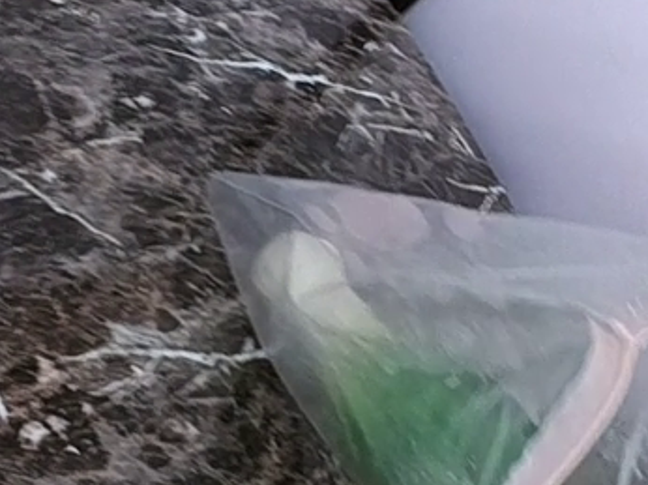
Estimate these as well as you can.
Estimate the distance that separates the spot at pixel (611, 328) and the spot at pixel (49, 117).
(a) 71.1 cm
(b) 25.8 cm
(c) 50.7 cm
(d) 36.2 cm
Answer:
(d)
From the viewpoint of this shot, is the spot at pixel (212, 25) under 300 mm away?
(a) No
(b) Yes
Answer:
(a)
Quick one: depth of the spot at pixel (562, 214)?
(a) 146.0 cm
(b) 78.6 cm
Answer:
(b)
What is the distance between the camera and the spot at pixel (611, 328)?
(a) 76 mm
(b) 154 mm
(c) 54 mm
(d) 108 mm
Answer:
(b)
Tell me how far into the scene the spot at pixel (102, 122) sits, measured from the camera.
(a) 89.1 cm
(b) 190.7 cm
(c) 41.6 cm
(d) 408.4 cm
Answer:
(c)
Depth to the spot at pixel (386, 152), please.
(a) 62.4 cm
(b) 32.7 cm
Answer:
(a)
